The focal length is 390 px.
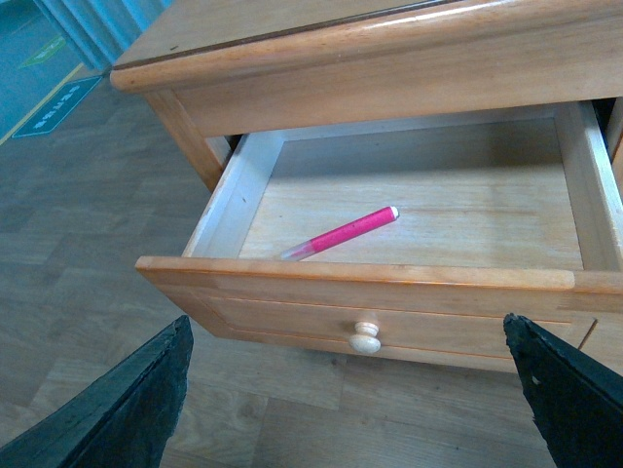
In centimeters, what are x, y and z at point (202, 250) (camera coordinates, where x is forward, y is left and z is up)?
(37.0, 10.4, -1.1)

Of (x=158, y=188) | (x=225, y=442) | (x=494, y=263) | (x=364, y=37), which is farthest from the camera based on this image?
(x=158, y=188)

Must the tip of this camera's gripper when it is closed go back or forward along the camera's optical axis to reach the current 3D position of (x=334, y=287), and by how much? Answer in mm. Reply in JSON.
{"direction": "forward", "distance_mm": 165}

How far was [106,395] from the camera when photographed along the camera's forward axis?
0.07m

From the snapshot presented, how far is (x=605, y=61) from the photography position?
0.26 m

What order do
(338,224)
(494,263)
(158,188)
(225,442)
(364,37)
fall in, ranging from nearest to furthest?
(364,37) < (494,263) < (338,224) < (225,442) < (158,188)

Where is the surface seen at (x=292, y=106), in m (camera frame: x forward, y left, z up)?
(0.348, 0.018, 0.119)

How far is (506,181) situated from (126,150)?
1.28 metres

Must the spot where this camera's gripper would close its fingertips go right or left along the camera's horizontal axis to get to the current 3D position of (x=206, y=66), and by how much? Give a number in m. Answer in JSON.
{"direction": "left", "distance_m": 0.096}

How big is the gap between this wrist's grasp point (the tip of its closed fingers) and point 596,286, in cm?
17.9

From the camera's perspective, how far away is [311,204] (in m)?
0.45

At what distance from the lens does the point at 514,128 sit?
423 mm

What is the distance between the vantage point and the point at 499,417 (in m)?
0.53

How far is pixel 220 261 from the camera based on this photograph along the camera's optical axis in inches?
11.52

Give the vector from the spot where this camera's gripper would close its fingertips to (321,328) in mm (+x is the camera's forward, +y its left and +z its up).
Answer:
(229, 0, -53)

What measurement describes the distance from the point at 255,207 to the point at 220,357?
380 mm

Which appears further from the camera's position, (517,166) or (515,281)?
(517,166)

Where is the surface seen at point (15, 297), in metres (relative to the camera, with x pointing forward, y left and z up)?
(1.021, 0.790, -0.157)

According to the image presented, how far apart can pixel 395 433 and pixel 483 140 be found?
0.41m

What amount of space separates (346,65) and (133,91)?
0.20 meters

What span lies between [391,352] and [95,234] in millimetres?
1012

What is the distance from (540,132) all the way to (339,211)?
0.751ft

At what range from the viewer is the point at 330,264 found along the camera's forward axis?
262 millimetres

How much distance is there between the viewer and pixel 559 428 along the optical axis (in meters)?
0.08

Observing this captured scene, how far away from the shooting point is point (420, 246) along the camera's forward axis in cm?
37.1

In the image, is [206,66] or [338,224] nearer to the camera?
[206,66]

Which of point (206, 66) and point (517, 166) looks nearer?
point (206, 66)
